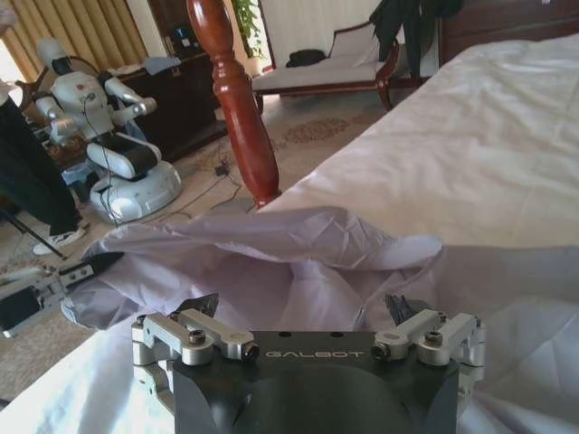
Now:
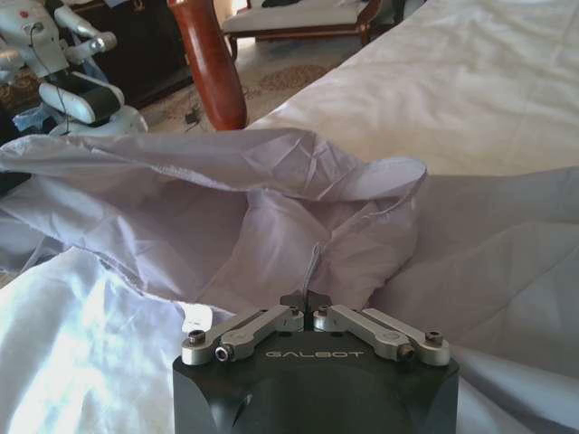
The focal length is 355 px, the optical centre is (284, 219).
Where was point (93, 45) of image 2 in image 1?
[136, 109]
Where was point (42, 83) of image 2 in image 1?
[90, 143]
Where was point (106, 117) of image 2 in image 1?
[144, 173]
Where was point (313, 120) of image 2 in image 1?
[341, 190]
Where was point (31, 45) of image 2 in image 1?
[84, 112]
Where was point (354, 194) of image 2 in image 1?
[382, 264]
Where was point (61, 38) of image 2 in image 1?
[108, 104]
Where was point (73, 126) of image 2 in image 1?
[114, 180]
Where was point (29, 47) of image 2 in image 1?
[82, 114]
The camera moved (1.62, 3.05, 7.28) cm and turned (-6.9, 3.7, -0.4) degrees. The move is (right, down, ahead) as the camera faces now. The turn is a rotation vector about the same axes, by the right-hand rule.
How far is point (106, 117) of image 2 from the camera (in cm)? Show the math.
Same point in image 1: (144, 173)
Lens distortion: small
Corrected for the turn = (144, 173) rotated by (6.9, -3.7, 0.4) degrees = (113, 125)
Shift in y = 125 − 117 = 8 px, too small to triangulate
Depth by eye ≈ 209.8 cm
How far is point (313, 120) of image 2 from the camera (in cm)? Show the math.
Same point in image 1: (341, 190)
Lens distortion: small
Corrected for the turn = (341, 190) rotated by (6.9, -3.7, 0.4) degrees = (319, 147)
Shift in y = 147 − 120 = 27 px
Pixels from centre = 147 − 219 = -72 px
Depth = (focal length × move down − pixels from centre × move ahead) ÷ shift = (355 × 3.05 − (-72) × 7.28) ÷ 27 = (1082.75 − (-524.16)) ÷ 27 = 1606.91 ÷ 27 = 59.5 cm
